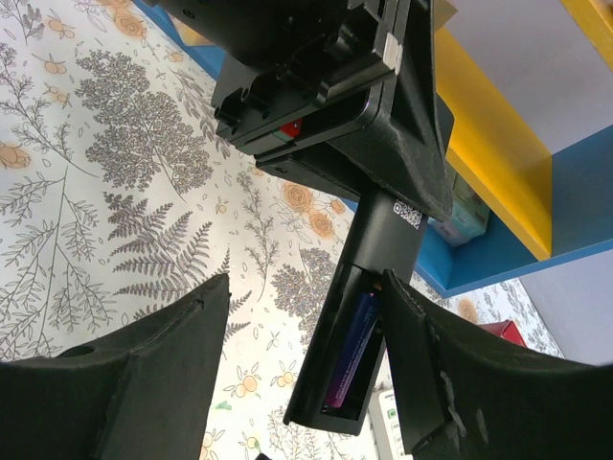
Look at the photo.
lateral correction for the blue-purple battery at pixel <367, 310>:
right 2.4 cm
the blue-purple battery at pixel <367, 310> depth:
13.9 cm
